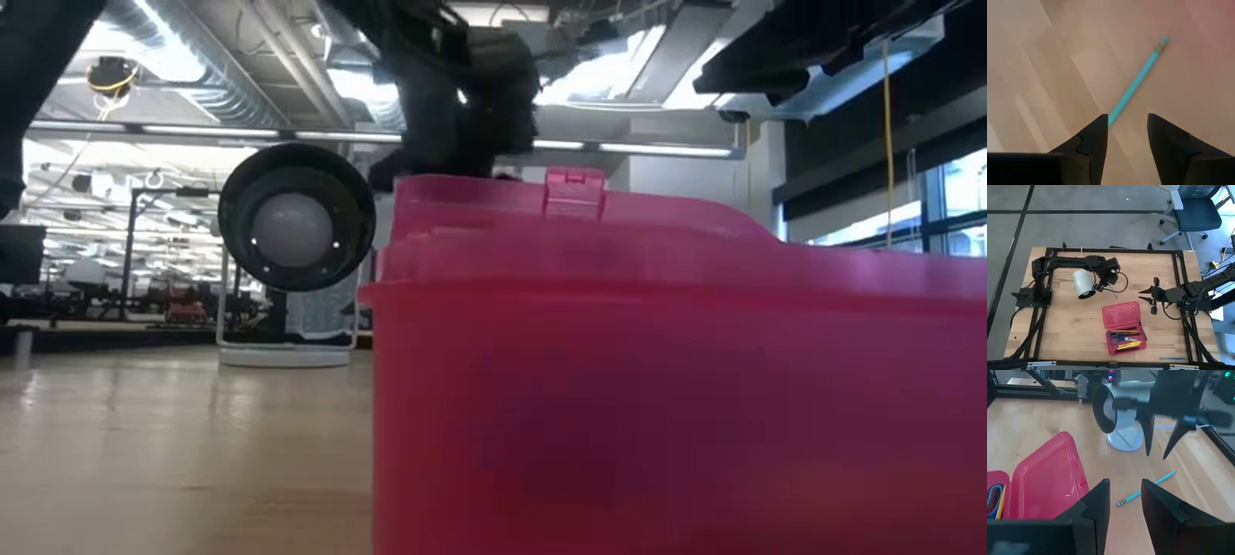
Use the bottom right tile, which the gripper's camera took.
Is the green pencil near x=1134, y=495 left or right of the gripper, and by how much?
Looks like 0.043 m to the right.

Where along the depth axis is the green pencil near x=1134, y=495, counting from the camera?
The camera is 0.350 m from the green pencil near x=1134, y=495.

